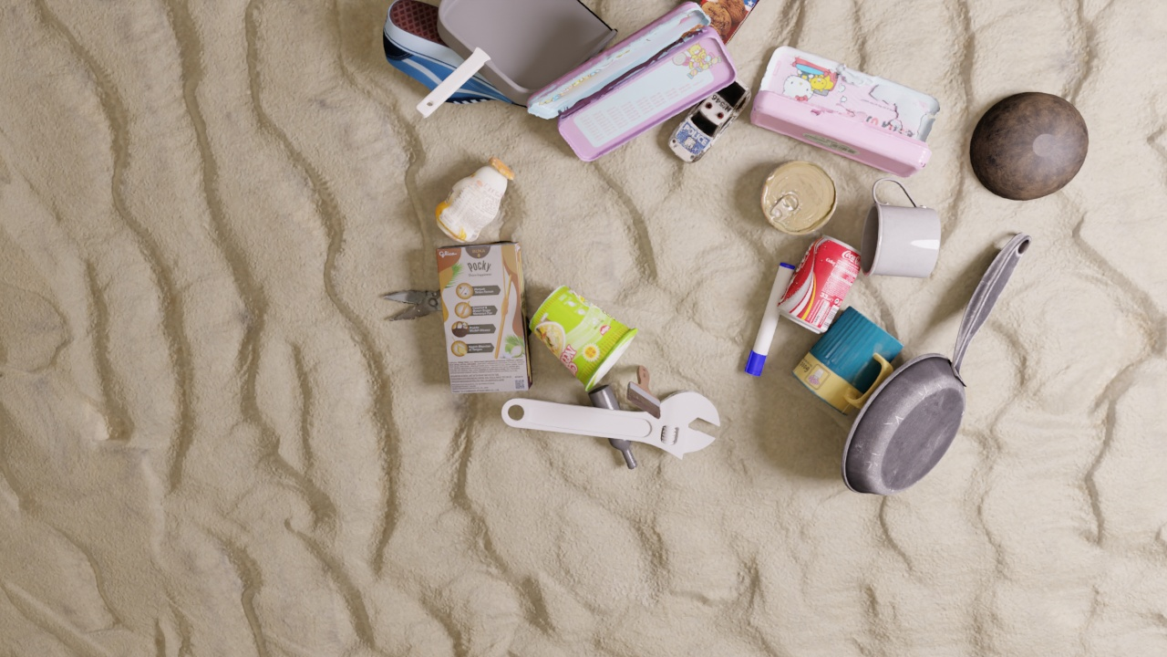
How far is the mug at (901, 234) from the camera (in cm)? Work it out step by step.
Edges: (895, 180), (895, 276)
Physical size ≈ 11.0 cm
Size in the image = 276 − 180 = 96 px
Focal length ≈ 840 px
Distance from the camera = focal length × physical size / size in the image = 840 × 11.0 / 96 = 96.2 cm
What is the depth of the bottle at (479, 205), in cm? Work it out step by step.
Edges: (507, 165), (446, 235)
Physical size ≈ 11.4 cm
Size in the image = √((507 − 446)² + (235 − 165)²) = 93 px
Distance from the camera = focal length × physical size / size in the image = 840 × 11.4 / 93 = 103.0 cm
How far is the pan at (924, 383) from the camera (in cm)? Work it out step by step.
Edges: (1030, 236), (860, 492)
Physical size ≈ 35.2 cm
Size in the image = √((1030 − 860)² + (492 − 236)²) = 307 px
Distance from the camera = focal length × physical size / size in the image = 840 × 35.2 / 307 = 96.3 cm
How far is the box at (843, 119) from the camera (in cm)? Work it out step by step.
Edges: (758, 88), (930, 151)
Physical size ≈ 20.6 cm
Size in the image = √((930 − 758)² + (151 − 88)²) = 183 px
Distance from the camera = focal length × physical size / size in the image = 840 × 20.6 / 183 = 94.6 cm
